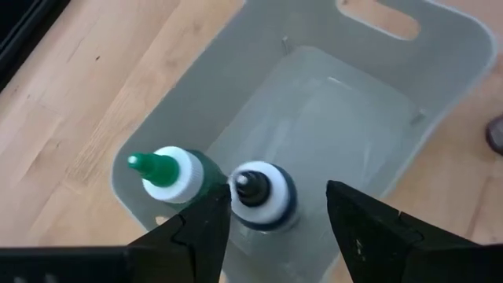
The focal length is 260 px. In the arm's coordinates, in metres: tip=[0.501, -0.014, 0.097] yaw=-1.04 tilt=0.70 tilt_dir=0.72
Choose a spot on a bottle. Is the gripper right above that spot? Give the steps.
Bottle: at (181, 173)
Going straight down, the gripper lands at: (286, 208)
Error right in the picture: about -0.043 m
Error up in the picture: about 0.008 m
Picture right, in the arm's axes = (cos(yaw), sin(yaw)) = (cos(-1.04), sin(-1.04)) = (0.506, -0.862)
Picture up, in the arm's axes = (-sin(yaw), cos(yaw)) = (0.862, 0.506)
Move = error right * picture right + error up * picture up = -0.043 * (0.506, -0.862) + 0.008 * (0.862, 0.506) = (-0.015, 0.041) m
Target = tip + move = (0.501, -0.014) + (-0.015, 0.041) = (0.486, 0.027) m
Distance to move = sqrt((-0.015)^2 + 0.041^2) = 0.044 m
Lined up (within 0.02 m)? 0.044 >= 0.02, so no
